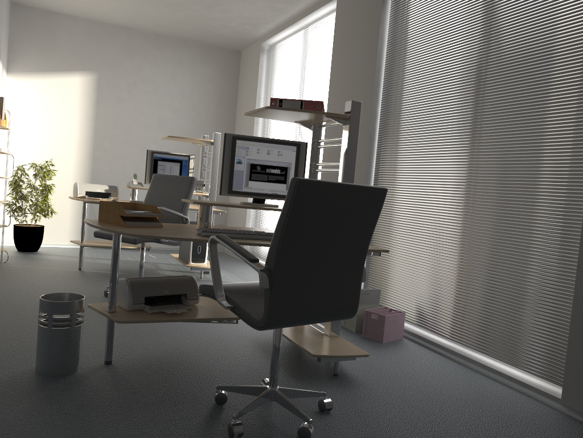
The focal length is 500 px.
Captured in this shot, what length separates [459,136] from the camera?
346 cm

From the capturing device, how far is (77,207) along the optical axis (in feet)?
22.0

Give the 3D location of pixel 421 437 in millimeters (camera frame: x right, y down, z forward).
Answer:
(555, 932, 2154)

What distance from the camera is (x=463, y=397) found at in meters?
2.65

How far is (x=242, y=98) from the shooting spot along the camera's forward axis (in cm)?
733

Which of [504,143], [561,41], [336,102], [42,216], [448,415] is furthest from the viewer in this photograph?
[42,216]

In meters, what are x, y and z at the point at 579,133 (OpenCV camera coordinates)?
(1.53, -0.45, 2.68)

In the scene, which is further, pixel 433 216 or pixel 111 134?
pixel 111 134

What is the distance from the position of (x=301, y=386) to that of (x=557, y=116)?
2.03 meters

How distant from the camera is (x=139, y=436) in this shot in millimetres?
1959

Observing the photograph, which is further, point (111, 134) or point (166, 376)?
point (111, 134)

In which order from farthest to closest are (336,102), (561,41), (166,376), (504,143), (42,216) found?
(42,216) → (336,102) → (504,143) → (561,41) → (166,376)

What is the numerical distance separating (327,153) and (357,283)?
296 centimetres

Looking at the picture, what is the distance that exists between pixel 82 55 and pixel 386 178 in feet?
15.1

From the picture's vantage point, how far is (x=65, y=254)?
6.07 m

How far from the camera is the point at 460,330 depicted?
3353 millimetres

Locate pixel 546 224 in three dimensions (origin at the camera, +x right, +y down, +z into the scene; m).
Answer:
(1.42, 0.03, 2.82)

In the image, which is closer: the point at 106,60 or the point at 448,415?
the point at 448,415

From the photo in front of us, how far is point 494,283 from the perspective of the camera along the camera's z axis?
3.13 meters

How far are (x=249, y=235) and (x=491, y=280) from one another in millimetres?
1592

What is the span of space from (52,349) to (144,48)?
5.42 meters

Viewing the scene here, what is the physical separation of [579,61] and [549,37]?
0.87 ft

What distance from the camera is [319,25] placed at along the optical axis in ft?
17.9
